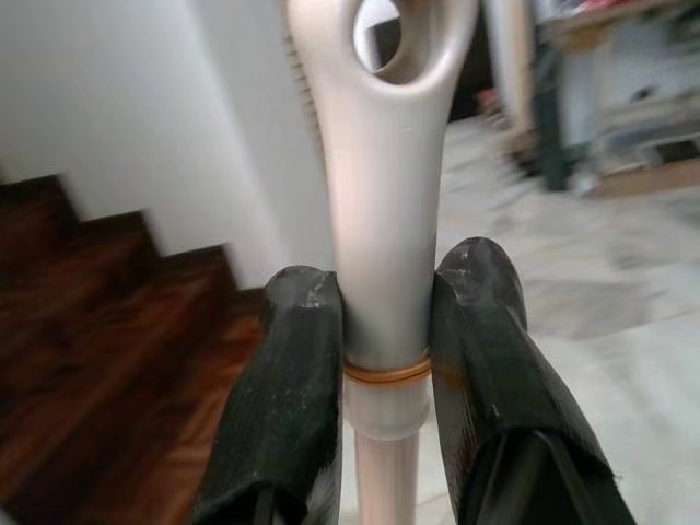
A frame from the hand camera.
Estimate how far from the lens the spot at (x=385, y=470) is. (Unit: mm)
Depth: 120 millimeters.

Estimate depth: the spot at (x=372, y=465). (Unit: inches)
4.7 inches.

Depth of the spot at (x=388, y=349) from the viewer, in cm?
9.1 centimeters.

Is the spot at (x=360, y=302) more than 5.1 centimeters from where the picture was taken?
yes

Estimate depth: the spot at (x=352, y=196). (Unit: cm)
Its depth is about 7.7 centimeters.

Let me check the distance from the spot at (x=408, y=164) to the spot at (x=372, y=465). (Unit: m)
I get 0.083 meters.

